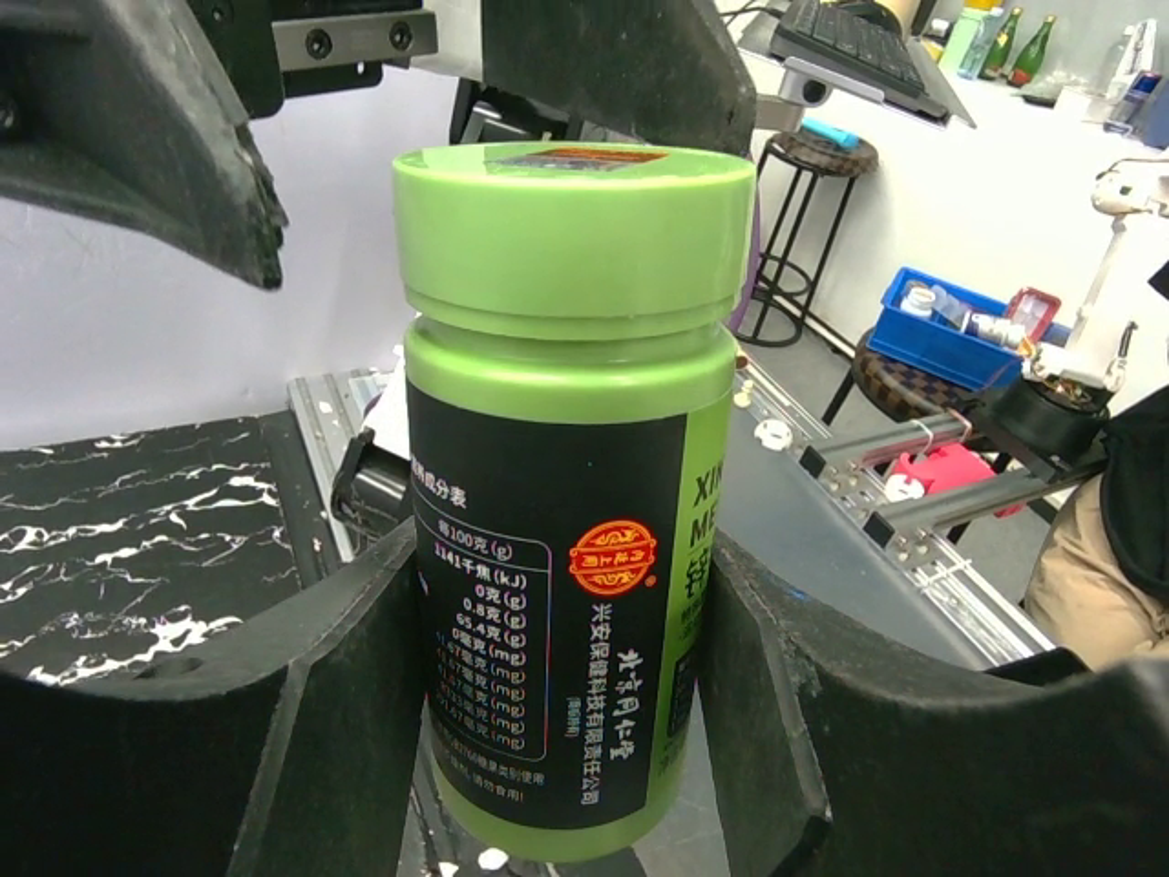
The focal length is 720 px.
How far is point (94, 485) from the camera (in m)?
0.615
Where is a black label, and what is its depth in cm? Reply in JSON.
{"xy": [545, 519], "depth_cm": 9.3}
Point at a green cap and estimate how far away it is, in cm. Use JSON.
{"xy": [590, 242], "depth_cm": 7.8}
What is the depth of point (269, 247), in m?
0.076
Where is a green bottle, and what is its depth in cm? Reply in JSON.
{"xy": [574, 273], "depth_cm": 8.0}
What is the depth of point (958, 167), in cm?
216.8
